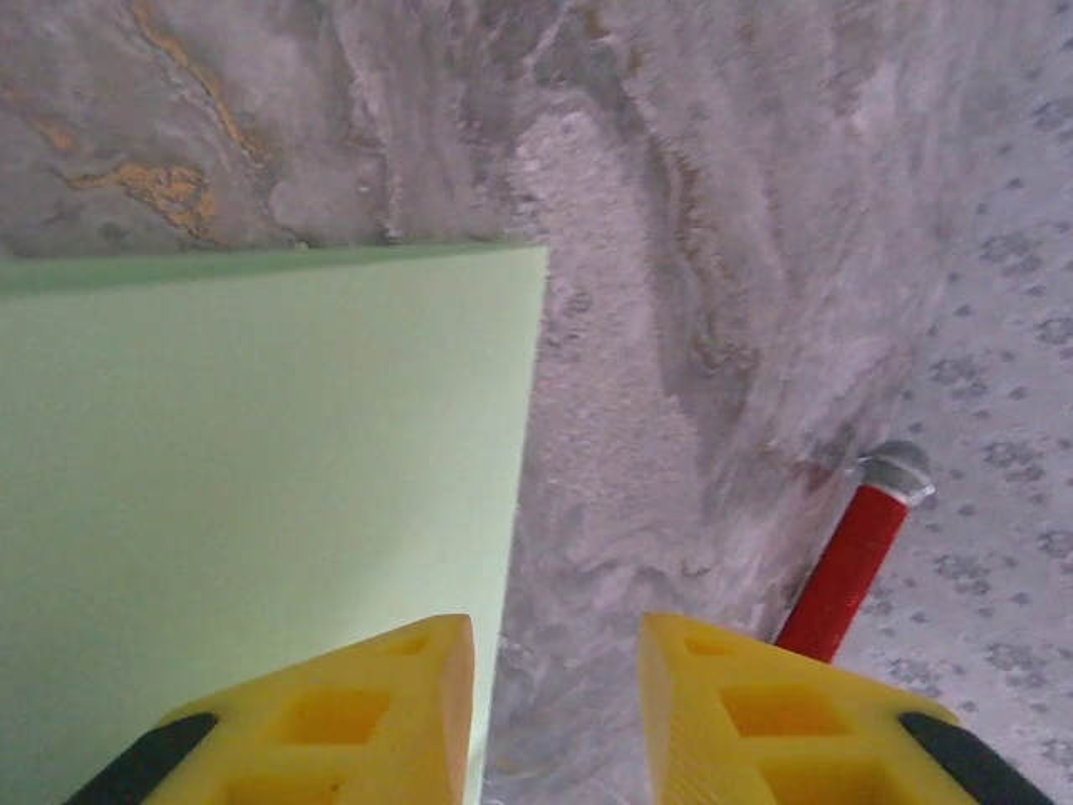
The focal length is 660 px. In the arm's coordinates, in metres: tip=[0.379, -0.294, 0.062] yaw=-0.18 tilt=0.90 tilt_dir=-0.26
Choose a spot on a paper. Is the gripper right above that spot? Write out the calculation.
Paper: at (252, 503)
Going straight down, the gripper lands at: (388, 544)
Error right in the picture ≈ -0.021 m
Error up in the picture ≈ 0.023 m
Picture right, in the arm's axes = (cos(yaw), sin(yaw)) = (cos(-0.18), sin(-0.18)) = (0.984, -0.179)
Picture up, in the arm's axes = (-sin(yaw), cos(yaw)) = (0.179, 0.984)
Move = error right × picture right + error up × picture up = -0.021 × (0.984, -0.179) + 0.023 × (0.179, 0.984) = (-0.017, 0.026) m
Goal = tip + move = (0.379, -0.294) + (-0.017, 0.026) = (0.362, -0.268) m
Distance to move = √((-0.017)² + 0.026²) = 0.031 m
Lined up (within 0.02 m)? 0.031 ≥ 0.02, so no
